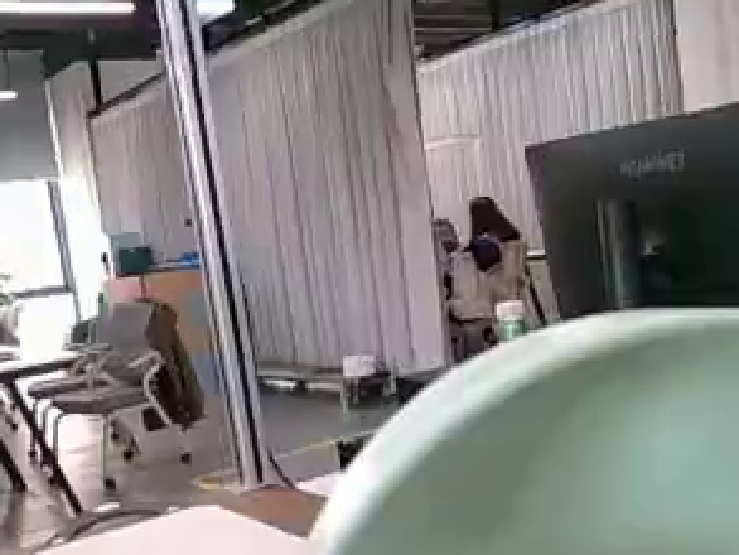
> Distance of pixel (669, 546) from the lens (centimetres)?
17 centimetres
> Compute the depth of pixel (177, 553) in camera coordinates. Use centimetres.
105 centimetres
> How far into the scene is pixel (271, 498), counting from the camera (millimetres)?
1270 millimetres
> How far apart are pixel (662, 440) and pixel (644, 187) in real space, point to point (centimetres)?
95 centimetres
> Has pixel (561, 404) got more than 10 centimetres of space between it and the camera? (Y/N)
Y
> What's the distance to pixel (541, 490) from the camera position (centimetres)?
17 centimetres
